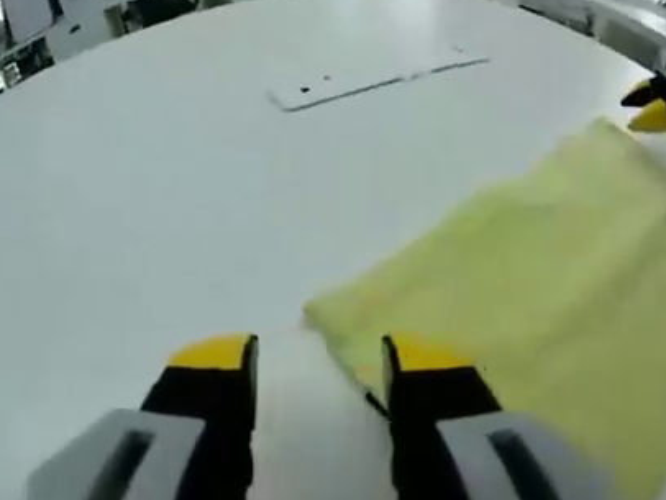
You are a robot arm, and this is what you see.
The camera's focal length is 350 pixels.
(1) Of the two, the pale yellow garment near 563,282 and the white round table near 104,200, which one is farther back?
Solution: The white round table.
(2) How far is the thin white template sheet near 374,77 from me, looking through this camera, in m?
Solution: 0.346 m.
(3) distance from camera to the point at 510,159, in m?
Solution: 0.252 m.
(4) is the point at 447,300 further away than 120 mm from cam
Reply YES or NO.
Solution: YES.
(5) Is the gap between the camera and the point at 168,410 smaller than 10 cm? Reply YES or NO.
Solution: YES.
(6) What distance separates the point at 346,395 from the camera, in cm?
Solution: 15.2 cm.
